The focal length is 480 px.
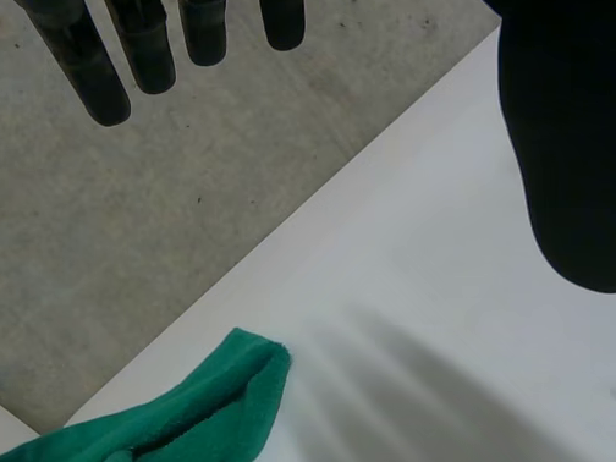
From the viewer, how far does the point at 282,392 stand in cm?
33.4

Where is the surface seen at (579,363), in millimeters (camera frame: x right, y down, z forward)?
(118, 58, 210)

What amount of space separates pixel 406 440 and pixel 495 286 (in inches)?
4.08

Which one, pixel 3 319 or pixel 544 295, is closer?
pixel 544 295

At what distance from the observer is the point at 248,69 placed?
634 mm

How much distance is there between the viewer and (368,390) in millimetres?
283

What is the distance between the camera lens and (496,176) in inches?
14.91

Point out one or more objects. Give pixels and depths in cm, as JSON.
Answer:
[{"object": "green cloth", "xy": [152, 449], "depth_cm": 31.4}]

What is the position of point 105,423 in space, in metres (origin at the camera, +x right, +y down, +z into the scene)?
(-0.159, 0.151, 0.371)

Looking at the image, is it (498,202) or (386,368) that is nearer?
(386,368)

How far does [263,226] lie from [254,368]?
34.4cm

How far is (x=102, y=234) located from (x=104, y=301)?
0.293 ft

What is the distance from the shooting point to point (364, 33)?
0.679 m

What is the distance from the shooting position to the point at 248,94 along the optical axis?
25.19 inches

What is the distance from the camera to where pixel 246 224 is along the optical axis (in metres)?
0.666

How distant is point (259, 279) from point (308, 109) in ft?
0.852

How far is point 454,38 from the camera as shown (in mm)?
724

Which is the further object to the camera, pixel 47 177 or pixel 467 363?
pixel 47 177
